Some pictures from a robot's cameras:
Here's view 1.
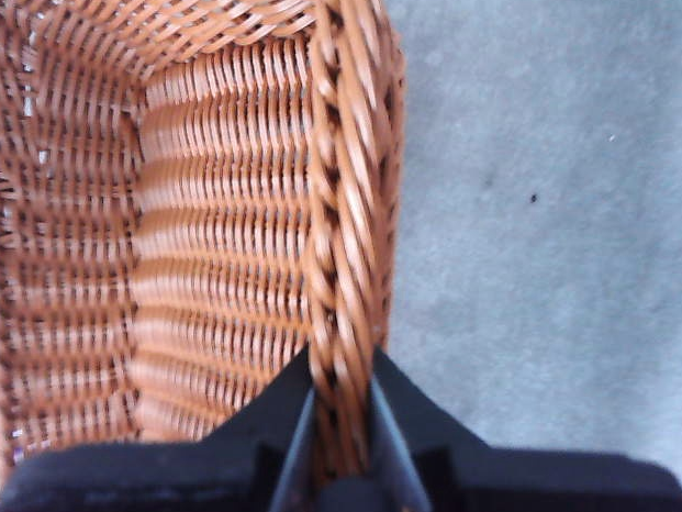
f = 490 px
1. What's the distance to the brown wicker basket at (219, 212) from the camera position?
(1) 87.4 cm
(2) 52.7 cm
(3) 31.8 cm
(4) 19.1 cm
4
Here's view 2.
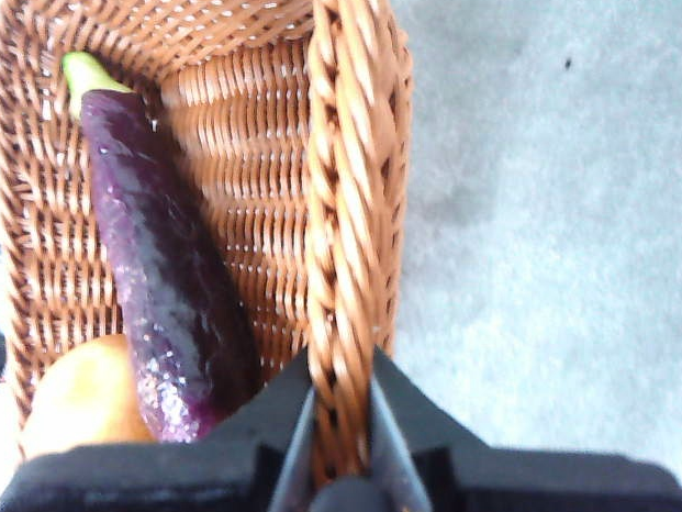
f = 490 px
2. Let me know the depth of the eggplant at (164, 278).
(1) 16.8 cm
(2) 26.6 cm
1
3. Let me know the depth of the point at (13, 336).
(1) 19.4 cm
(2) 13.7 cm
1
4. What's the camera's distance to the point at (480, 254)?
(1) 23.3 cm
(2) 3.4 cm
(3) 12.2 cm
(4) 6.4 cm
1
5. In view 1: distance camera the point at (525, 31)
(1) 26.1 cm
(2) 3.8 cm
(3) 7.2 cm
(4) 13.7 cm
1
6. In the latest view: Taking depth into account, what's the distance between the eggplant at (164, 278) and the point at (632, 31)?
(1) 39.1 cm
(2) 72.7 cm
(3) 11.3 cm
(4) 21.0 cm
4
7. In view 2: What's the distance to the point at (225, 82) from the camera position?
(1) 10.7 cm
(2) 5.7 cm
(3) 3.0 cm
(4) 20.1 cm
4
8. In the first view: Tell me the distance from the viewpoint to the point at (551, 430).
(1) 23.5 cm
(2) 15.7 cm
1
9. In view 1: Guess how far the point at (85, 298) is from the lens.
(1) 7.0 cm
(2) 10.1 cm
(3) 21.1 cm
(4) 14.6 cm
3
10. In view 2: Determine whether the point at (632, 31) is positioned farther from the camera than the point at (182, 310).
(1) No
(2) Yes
2
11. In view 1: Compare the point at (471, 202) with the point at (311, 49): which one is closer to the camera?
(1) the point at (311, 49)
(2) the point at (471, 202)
1
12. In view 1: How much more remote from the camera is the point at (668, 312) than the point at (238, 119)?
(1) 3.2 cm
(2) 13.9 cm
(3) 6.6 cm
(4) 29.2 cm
1
